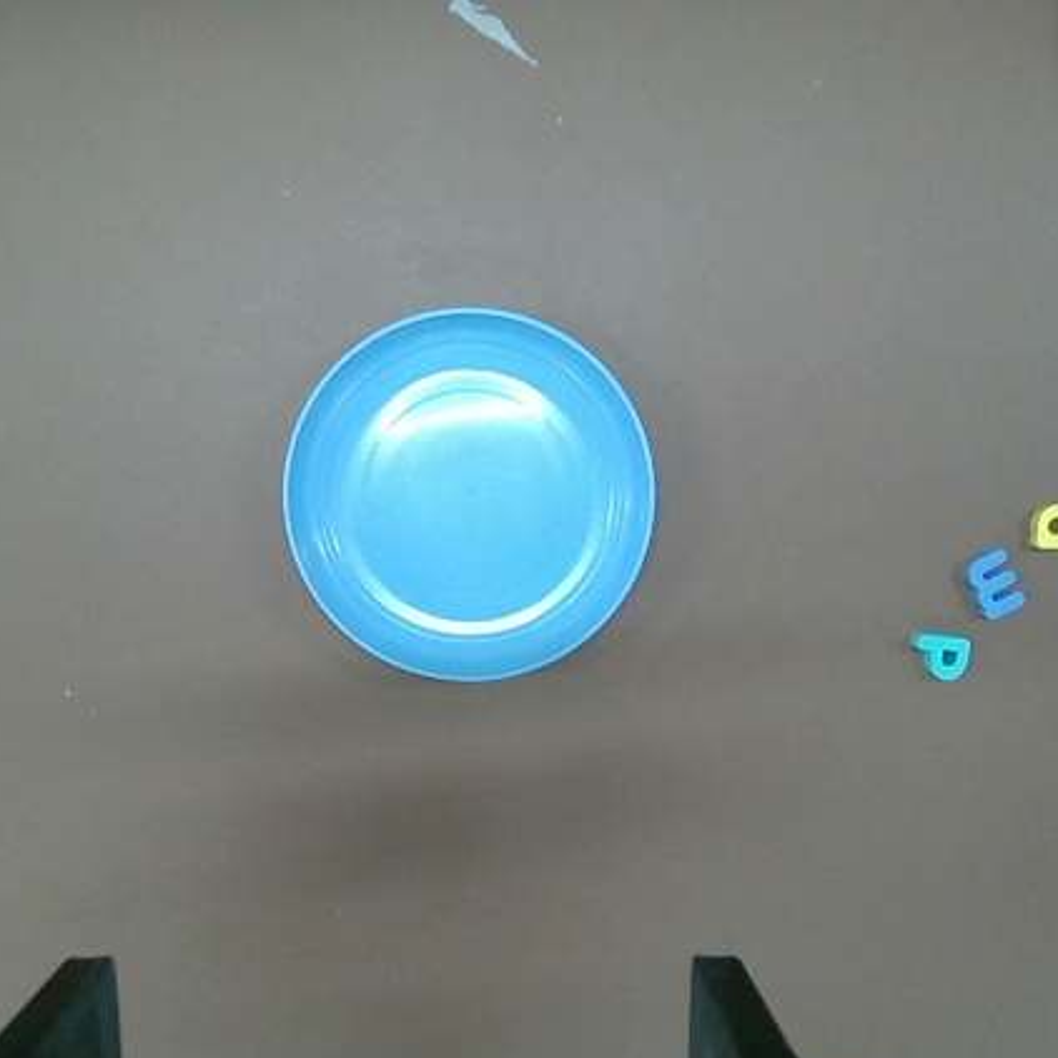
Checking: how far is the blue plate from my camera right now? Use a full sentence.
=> The blue plate sits 21.0 inches from the camera.
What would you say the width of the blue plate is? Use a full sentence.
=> The width of the blue plate is 7.8 inches.
